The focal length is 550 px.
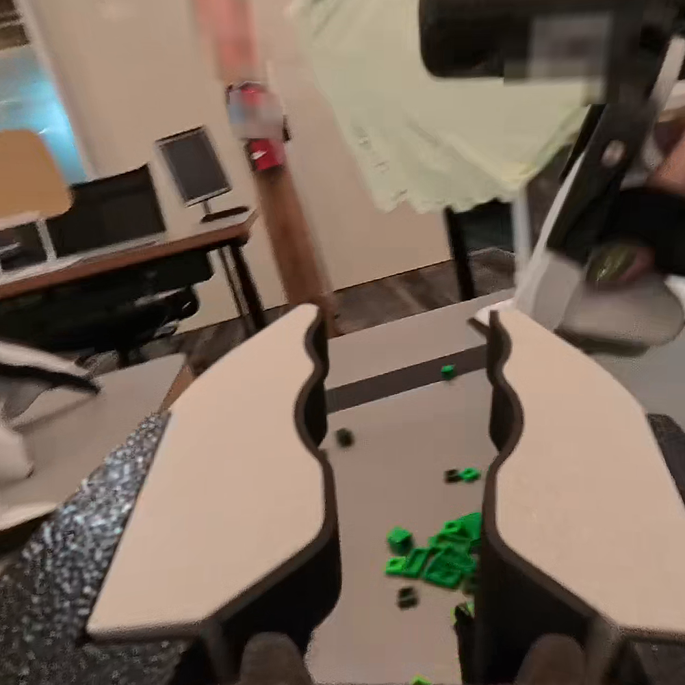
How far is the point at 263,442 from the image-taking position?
0.290ft

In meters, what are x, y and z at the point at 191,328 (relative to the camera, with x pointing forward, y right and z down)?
(4.056, -1.011, -0.099)

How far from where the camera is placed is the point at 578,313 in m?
0.188

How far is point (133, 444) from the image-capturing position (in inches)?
3.56

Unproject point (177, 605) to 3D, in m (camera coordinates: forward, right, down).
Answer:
(0.066, -0.018, 0.030)

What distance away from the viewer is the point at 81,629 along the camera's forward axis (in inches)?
2.57

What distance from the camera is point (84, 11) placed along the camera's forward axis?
337.5 cm

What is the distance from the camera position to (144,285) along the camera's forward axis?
5.470ft

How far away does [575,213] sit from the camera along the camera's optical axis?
0.579ft

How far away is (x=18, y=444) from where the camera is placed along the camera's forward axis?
1.265 ft

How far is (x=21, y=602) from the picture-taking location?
0.225 ft
